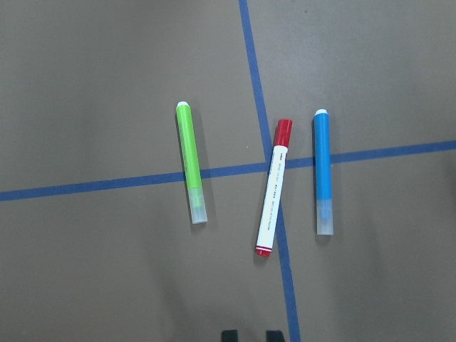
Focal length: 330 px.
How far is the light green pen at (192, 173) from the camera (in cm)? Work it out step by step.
True size: about 13.2 cm
Edges: (182, 101), (200, 222)
Size in the image = sqrt((200 - 182)^2 + (222 - 101)^2) = 122 px
Depth = focal length * true size / size in the image = 330 * 13.2 / 122 = 35.7 cm
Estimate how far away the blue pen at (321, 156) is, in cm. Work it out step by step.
True size: about 13.4 cm
Edges: (320, 109), (325, 234)
Size in the image = sqrt((325 - 320)^2 + (234 - 109)^2) = 125 px
Depth = focal length * true size / size in the image = 330 * 13.4 / 125 = 35.4 cm
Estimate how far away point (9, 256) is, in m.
0.336
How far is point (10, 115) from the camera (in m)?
0.373
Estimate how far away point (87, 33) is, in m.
0.398
